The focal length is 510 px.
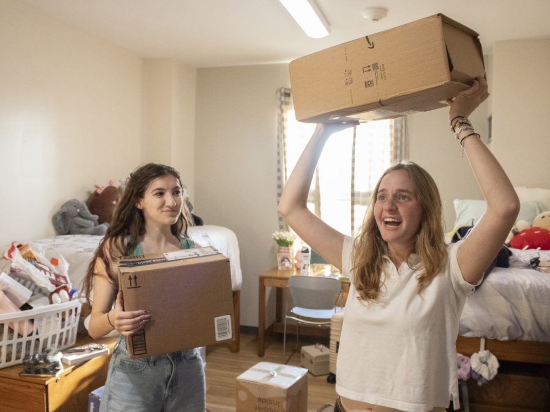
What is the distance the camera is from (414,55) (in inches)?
42.8

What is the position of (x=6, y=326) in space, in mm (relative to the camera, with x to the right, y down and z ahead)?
(-1040, 466, 1961)

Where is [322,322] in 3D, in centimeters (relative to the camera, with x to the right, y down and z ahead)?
(35, 86, 376)

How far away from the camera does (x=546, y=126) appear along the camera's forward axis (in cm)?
385

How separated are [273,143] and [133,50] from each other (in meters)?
1.45

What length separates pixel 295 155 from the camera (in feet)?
15.1

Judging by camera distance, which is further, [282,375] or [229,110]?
[229,110]

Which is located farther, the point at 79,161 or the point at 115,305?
the point at 79,161

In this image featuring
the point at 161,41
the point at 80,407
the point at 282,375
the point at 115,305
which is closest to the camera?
the point at 115,305

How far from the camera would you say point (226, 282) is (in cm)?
138

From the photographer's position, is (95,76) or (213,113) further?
(213,113)

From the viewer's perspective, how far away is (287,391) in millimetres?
2539

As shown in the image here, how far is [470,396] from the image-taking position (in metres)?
2.77

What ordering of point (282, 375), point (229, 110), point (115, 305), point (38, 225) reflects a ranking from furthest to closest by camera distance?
point (229, 110)
point (38, 225)
point (282, 375)
point (115, 305)

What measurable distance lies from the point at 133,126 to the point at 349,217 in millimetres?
2055

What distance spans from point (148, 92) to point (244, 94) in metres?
0.86

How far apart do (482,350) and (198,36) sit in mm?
2896

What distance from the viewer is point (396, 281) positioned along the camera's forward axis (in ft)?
4.05

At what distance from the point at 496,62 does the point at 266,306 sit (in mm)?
2821

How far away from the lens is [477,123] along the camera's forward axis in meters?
4.20

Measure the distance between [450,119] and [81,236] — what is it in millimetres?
2809

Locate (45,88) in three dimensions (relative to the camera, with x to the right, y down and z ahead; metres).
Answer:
(-1.55, -0.79, 3.41)

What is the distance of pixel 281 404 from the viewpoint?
2543 mm
